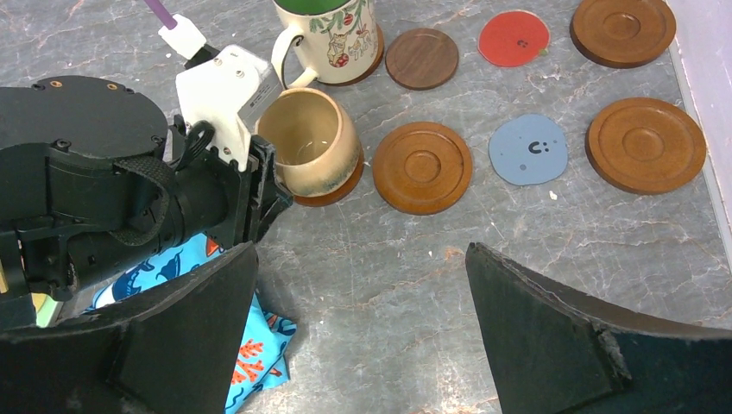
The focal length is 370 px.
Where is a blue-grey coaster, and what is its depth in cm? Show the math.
Position in the image: (526, 146)
Opposite edges: (493, 167), (563, 135)
Size in the image = sqrt((563 - 493)^2 + (167 - 135)^2) = 77 px
Actual size: about 8.5 cm
Depth = focal length * actual size / size in the image = 370 * 8.5 / 77 = 40.8 cm
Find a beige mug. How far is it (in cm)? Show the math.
Position in the image: (306, 124)
Opposite edges: (285, 91), (335, 189)
Size in the image = sqrt((335 - 285)^2 + (189 - 91)^2) = 110 px
Actual size: about 10.7 cm
Depth = focal length * actual size / size in the image = 370 * 10.7 / 110 = 36.0 cm
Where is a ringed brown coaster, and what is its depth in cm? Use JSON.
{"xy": [644, 144], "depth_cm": 38.8}
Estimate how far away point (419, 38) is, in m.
0.47
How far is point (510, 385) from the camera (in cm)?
10.6
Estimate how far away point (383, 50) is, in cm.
47.4
